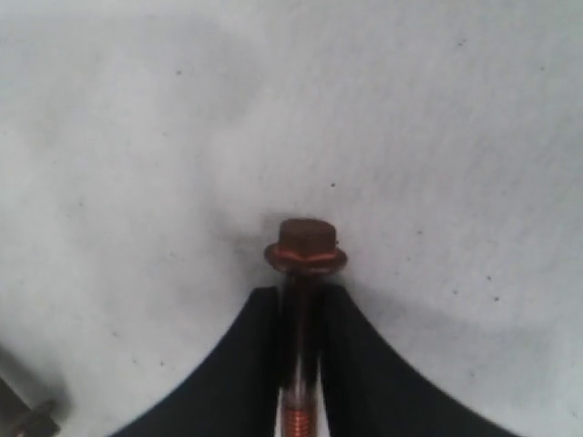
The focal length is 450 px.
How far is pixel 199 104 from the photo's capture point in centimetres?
12.4

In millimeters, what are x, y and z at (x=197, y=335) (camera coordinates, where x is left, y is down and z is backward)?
(28, 40, -132)

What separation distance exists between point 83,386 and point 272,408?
7.1 cm

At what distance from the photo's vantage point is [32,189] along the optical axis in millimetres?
132

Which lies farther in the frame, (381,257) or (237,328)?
(381,257)

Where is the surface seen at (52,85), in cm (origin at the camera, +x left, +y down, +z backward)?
(6.7, -3.2, -12.8)

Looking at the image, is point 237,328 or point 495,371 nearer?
point 237,328

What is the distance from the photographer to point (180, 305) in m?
0.132

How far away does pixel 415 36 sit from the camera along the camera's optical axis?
11.4 centimetres

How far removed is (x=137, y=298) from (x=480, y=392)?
0.101 m

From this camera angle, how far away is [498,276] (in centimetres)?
12.0

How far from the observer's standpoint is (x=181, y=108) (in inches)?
4.90

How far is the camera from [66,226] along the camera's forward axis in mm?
133

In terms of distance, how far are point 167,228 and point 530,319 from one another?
10.2 centimetres

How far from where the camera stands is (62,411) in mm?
140

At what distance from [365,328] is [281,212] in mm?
43
